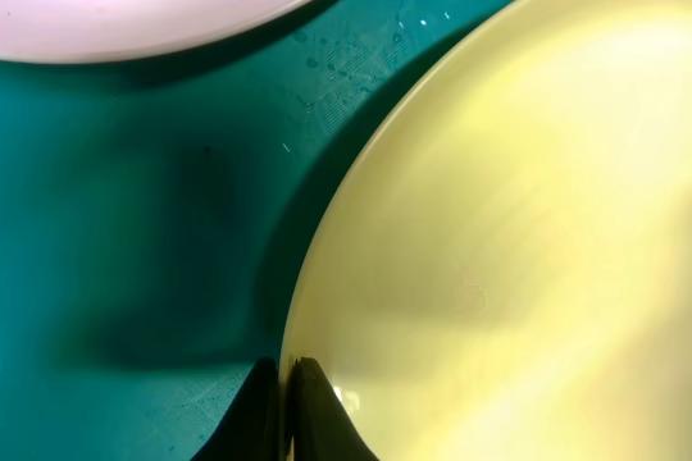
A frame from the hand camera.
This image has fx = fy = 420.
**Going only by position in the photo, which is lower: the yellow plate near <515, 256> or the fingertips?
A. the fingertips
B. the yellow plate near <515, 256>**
A

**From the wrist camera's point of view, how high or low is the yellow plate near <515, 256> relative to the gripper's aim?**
up: 20 mm

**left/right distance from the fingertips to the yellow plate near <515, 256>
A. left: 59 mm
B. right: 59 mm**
B

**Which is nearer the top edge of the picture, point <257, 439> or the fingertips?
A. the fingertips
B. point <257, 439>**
A

